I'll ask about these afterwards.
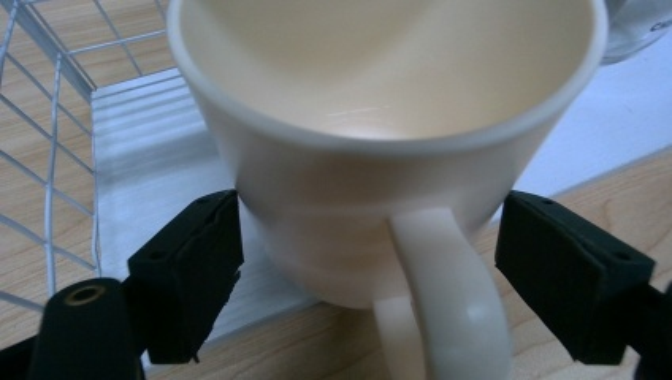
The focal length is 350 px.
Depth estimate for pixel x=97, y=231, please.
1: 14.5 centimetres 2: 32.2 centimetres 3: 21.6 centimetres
1
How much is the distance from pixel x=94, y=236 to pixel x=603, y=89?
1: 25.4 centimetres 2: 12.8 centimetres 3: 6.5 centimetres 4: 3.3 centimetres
1
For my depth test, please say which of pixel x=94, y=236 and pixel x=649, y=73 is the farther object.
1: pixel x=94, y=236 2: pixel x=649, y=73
2
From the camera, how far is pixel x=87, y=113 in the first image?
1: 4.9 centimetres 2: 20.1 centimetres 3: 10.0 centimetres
2
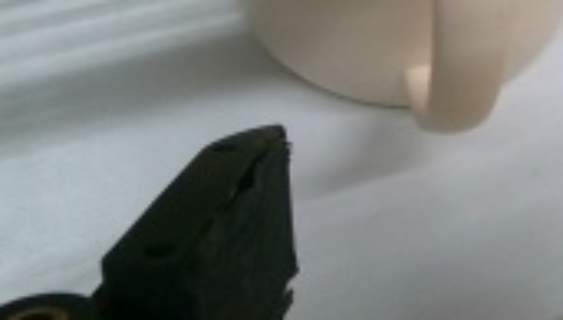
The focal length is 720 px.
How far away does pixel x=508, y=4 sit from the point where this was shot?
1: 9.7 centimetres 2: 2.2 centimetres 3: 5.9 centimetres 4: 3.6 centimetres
1
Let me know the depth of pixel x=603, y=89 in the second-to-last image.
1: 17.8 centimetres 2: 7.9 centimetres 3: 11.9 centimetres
1
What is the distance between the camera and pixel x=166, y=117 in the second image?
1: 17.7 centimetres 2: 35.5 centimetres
1
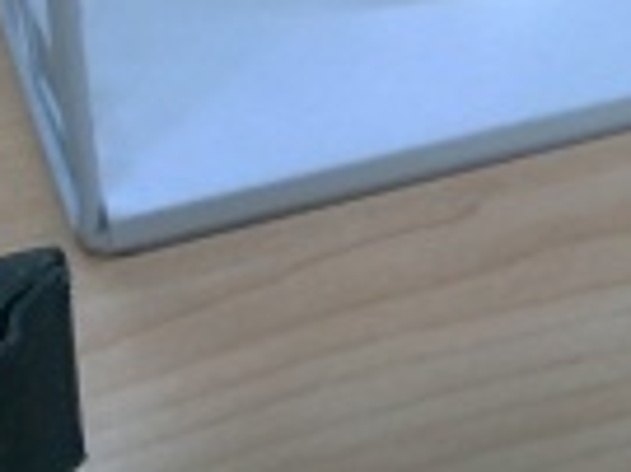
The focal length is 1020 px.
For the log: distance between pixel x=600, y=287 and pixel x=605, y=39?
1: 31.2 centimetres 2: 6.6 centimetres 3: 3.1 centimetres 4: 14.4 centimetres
2
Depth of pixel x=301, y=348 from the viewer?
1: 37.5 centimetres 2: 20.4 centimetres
2
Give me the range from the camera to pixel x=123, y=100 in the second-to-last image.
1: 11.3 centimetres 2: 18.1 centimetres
2
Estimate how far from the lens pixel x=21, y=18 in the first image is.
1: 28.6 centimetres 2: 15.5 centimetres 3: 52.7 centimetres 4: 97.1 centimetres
2
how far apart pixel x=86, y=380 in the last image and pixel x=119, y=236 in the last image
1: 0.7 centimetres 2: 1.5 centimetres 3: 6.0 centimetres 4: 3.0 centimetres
4
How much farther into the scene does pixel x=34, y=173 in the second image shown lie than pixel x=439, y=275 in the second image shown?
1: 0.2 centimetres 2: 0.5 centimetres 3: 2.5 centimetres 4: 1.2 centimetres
3
